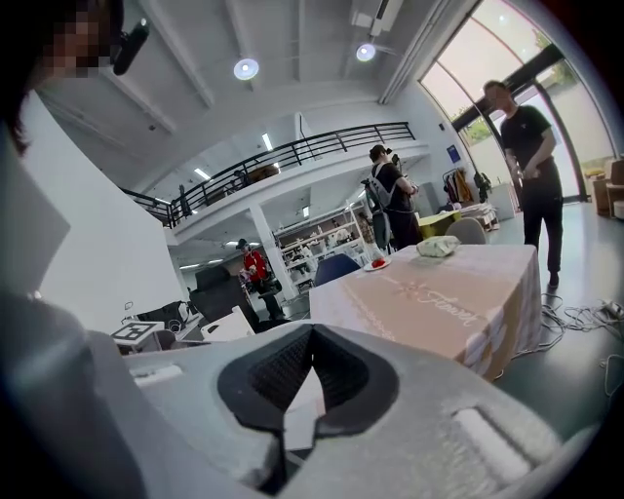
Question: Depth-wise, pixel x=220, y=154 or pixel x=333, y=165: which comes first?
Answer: Pixel x=333, y=165.

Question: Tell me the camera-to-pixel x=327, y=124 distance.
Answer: 3.40 m.

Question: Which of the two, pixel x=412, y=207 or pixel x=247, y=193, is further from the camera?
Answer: Pixel x=247, y=193.

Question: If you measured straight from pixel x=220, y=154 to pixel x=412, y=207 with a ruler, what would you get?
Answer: 5.63 m.

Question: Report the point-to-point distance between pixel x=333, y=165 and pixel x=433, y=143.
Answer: 3.16 m.

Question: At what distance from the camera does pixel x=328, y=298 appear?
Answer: 0.57 m.

